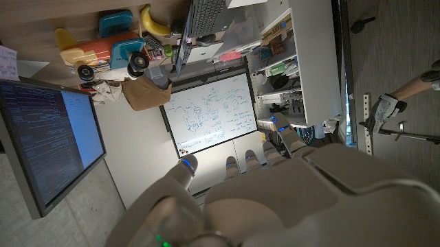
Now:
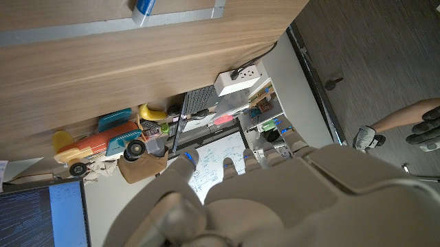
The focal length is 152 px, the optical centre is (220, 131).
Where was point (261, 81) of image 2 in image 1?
[279, 13]
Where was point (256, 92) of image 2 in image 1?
[271, 27]
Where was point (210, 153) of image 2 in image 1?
[213, 92]
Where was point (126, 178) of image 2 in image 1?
[131, 105]
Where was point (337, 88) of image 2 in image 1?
[364, 31]
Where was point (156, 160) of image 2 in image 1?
[160, 91]
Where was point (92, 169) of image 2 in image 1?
[98, 90]
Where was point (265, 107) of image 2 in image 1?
[277, 48]
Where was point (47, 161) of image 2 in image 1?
[53, 68]
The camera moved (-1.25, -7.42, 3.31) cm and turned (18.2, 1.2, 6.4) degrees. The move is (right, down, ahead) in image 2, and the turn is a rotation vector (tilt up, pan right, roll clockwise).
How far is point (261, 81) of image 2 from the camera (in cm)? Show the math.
Match in image 1: (279, 13)
Lens distortion: small, but non-square pixels can throw off triangulation
Depth by eye ≈ 157.5 cm
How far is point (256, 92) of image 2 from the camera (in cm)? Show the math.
Match in image 1: (271, 27)
Lens distortion: small, but non-square pixels can throw off triangulation
Depth by eye ≈ 176.3 cm
